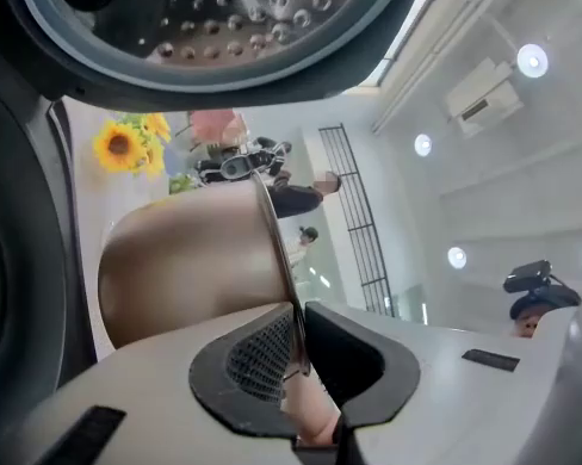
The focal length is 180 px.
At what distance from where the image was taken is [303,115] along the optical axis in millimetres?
4107

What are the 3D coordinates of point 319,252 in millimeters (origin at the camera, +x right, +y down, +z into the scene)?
(793, 564, 5104)

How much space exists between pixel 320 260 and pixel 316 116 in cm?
401.3

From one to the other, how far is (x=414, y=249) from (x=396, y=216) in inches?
47.14

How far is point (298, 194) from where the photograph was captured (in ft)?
4.36

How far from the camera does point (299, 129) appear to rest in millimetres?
4710

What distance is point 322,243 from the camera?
4928mm

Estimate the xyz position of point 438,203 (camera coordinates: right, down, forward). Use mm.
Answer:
(4270, -773, 4327)

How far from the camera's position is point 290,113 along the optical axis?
13.038 feet

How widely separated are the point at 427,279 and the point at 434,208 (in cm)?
223.7

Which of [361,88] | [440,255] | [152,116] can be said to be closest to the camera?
[152,116]

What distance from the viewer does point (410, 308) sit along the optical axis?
480.9 cm

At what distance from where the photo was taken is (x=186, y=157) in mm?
2360

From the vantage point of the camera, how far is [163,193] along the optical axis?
44.5 centimetres

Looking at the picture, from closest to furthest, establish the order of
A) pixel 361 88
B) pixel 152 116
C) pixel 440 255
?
pixel 152 116 → pixel 361 88 → pixel 440 255

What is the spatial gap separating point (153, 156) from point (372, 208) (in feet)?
16.93

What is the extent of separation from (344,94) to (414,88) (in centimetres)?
169.4

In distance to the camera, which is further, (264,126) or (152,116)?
(264,126)

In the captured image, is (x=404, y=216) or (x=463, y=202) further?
(x=404, y=216)

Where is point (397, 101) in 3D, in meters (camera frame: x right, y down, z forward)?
(2.718, -3.281, 3.499)

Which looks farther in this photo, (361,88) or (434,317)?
(434,317)

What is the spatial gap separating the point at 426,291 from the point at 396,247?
1900 millimetres

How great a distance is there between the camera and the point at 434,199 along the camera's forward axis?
439.4 centimetres
